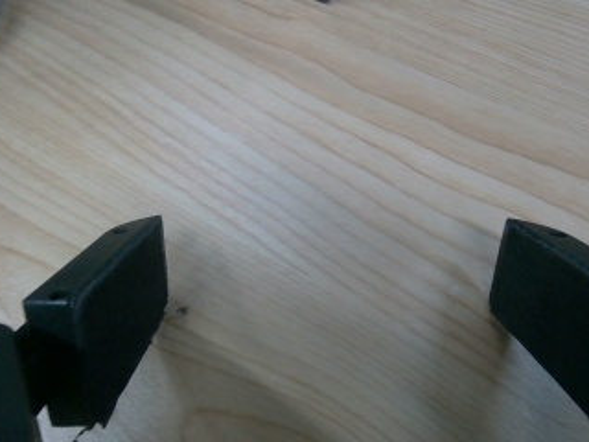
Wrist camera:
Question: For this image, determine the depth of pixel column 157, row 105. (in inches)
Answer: roughly 5.3 in

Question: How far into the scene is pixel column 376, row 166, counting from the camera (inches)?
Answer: roughly 4.8 in

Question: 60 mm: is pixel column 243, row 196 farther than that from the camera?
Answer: yes

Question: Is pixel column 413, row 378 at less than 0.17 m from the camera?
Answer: yes

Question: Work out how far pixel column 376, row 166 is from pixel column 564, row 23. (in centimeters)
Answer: roughly 10.3 cm

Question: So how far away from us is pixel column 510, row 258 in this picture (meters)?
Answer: roughly 0.083 m

